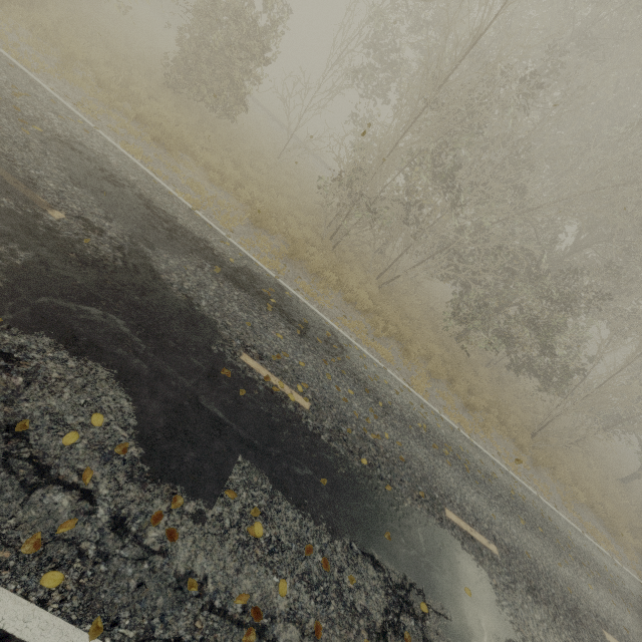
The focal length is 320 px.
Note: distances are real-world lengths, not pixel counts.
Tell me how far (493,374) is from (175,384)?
18050 millimetres

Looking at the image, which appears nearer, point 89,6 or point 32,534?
point 32,534

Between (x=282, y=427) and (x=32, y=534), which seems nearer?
(x=32, y=534)

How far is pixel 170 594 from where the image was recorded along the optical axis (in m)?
2.90

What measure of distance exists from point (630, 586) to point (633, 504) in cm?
1286

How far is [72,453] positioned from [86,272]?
264 cm

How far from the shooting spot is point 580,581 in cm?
800

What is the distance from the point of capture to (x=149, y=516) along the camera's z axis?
3.18 metres

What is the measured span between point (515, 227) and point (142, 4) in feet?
107

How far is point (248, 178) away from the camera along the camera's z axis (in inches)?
533

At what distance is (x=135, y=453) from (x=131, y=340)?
1552mm

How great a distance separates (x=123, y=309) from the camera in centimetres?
457

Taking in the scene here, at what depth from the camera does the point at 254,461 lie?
4.29m

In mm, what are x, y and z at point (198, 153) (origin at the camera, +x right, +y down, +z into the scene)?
(-4307, -5854, 11250)

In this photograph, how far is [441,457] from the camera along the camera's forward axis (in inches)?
303

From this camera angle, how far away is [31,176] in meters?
5.15

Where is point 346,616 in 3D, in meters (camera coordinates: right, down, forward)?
(0.30, 3.45, 3.75)

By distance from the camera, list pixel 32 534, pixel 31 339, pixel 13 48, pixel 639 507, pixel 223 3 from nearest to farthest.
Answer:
1. pixel 32 534
2. pixel 31 339
3. pixel 13 48
4. pixel 223 3
5. pixel 639 507

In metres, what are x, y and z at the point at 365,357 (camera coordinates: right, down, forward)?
(1.23, 1.01, 8.84)

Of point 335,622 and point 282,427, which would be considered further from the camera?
point 282,427

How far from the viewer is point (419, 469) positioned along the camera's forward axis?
670 centimetres

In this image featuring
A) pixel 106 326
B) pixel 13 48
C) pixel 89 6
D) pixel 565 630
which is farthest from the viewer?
pixel 89 6

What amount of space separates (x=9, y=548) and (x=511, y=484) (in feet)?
36.3
